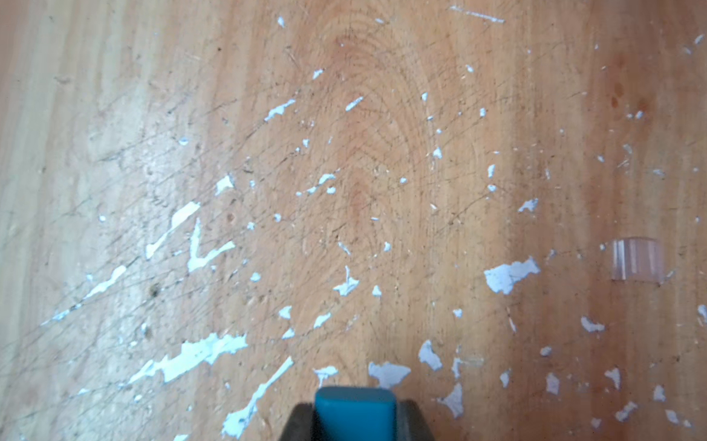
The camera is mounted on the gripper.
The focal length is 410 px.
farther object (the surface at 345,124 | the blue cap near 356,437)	The surface at 345,124
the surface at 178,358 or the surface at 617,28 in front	The surface at 178,358
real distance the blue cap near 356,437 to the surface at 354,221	70 millimeters
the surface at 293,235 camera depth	147 millimeters
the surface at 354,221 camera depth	149 millimeters
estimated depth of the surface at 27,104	145 millimeters
